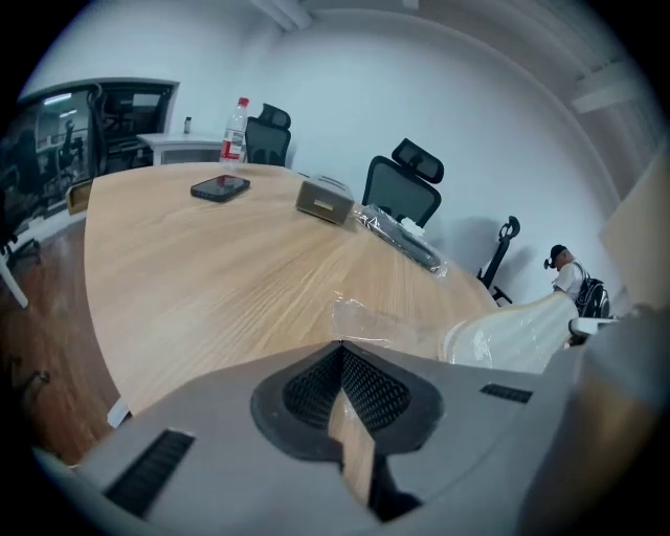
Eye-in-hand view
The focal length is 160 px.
The spot at pixel <273, 148> appears at a camera distance of 118 centimetres.
Depth comparison of the spot at pixel <386, 193> and the spot at pixel <233, 267>: the farther is the spot at pixel <386, 193>.
Looking through the camera, the spot at pixel <230, 202> is about 26 centimetres away.
Seen from the camera, the spot at pixel <370, 250> lies at a depth of 33 centimetres.
